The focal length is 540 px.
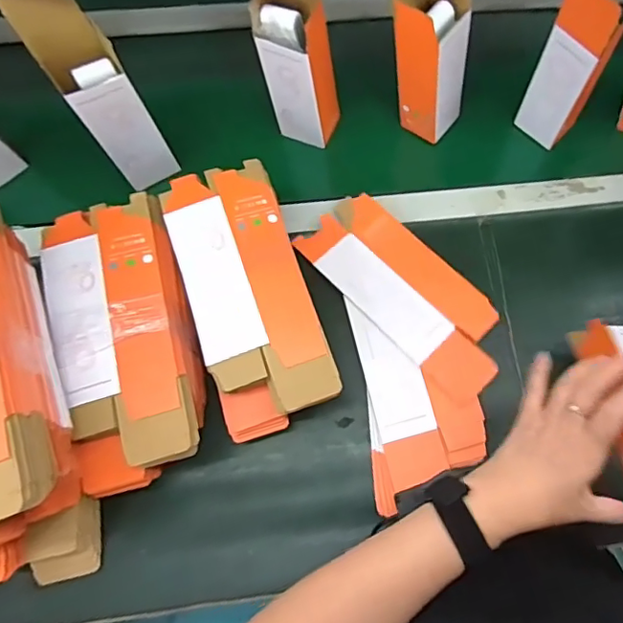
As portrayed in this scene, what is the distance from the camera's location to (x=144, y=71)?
0.778m

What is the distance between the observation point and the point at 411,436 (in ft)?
1.888

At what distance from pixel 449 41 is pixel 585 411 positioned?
0.436 meters

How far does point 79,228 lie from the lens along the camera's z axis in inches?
24.46

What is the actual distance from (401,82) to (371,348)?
1.101 ft

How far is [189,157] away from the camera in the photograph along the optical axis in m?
0.848

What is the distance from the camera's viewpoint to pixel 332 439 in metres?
0.607

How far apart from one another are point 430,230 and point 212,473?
0.387m

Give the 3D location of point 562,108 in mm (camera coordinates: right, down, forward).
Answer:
(312, -253, 612)

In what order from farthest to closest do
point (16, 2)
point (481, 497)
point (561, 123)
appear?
point (561, 123), point (16, 2), point (481, 497)

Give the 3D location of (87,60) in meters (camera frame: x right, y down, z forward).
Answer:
(-0.222, -0.260, 0.592)

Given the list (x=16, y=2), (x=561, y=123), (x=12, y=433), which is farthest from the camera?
(x=561, y=123)

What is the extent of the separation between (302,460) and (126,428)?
18.1 cm

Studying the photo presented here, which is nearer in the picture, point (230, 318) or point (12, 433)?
point (12, 433)

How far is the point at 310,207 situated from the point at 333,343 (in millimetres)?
181

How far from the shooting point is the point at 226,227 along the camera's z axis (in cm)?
59.2

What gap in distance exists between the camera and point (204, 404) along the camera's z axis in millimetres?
619

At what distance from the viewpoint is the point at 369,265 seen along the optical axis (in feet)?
2.082

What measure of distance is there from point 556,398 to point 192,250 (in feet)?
1.284

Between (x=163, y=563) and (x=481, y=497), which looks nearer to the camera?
(x=481, y=497)

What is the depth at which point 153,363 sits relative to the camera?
0.561 meters

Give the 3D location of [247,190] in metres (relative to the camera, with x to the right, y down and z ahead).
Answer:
(-0.064, -0.133, 0.602)

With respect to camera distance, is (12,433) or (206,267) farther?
(206,267)
